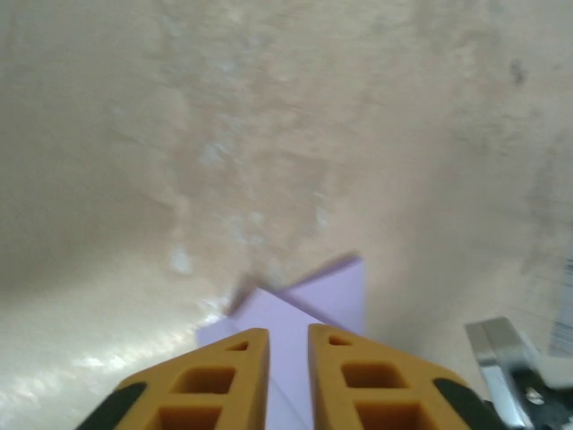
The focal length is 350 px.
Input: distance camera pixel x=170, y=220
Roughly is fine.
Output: Around 12 centimetres
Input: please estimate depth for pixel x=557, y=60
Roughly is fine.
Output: Around 34 centimetres
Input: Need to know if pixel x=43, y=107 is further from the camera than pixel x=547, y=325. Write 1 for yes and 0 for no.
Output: 0
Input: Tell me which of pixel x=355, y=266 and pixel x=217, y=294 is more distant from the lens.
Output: Pixel x=355, y=266
